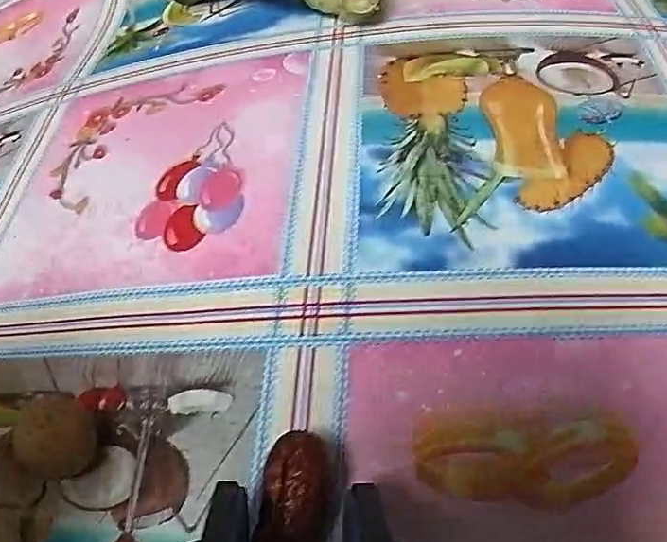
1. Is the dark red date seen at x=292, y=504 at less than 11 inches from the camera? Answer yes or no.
yes
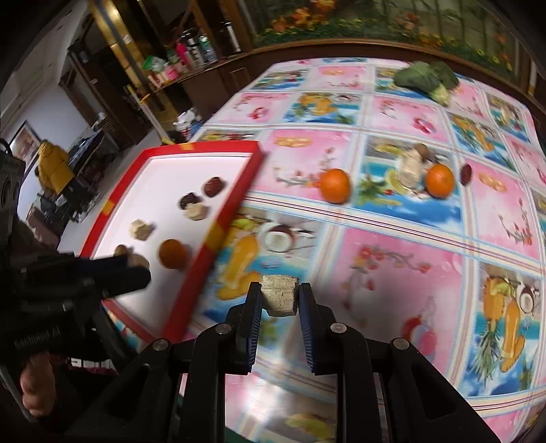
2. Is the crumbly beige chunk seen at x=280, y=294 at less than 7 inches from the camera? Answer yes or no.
yes
